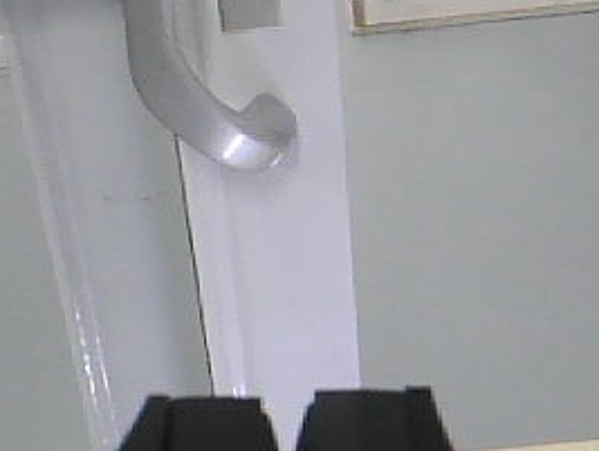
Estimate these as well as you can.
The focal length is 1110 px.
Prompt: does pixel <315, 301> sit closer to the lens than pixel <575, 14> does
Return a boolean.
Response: True

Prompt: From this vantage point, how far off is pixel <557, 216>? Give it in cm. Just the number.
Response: 196

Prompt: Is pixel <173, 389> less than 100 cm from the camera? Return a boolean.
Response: True

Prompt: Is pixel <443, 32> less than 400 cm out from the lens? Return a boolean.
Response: True

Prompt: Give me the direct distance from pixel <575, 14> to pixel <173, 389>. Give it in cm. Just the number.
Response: 240

